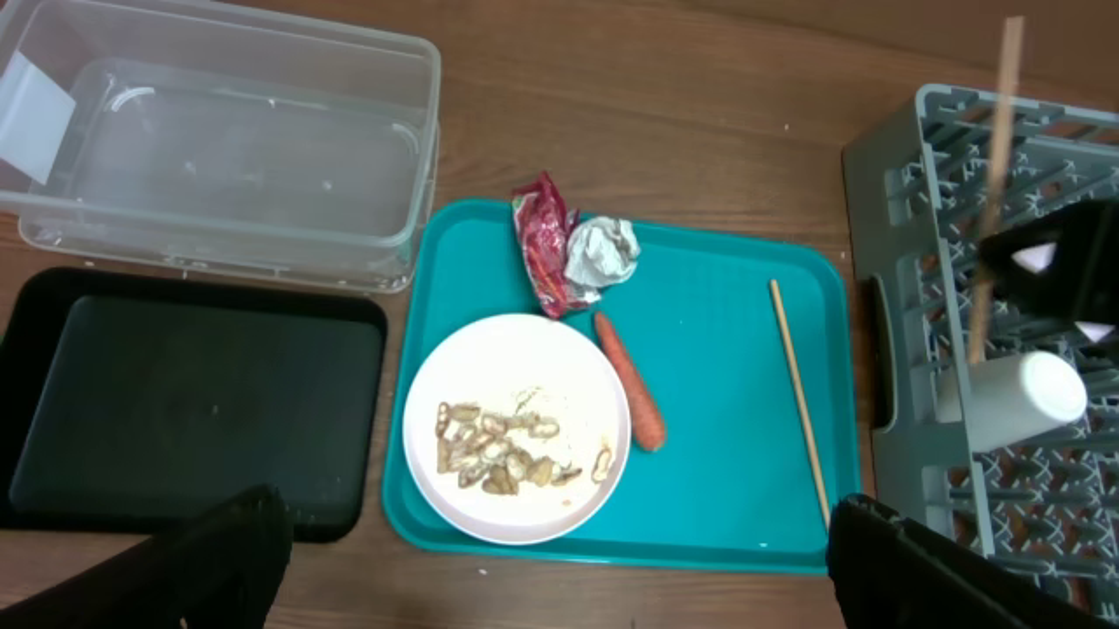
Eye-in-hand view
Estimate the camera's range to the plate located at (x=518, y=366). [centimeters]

Close to 49.1 cm.

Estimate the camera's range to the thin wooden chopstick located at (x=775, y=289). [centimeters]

Close to 56.2 cm.

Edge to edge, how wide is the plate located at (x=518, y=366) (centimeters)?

It's about 18.6 cm across.

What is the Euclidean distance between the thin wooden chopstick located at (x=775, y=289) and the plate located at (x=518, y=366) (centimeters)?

Roughly 26.8 cm.

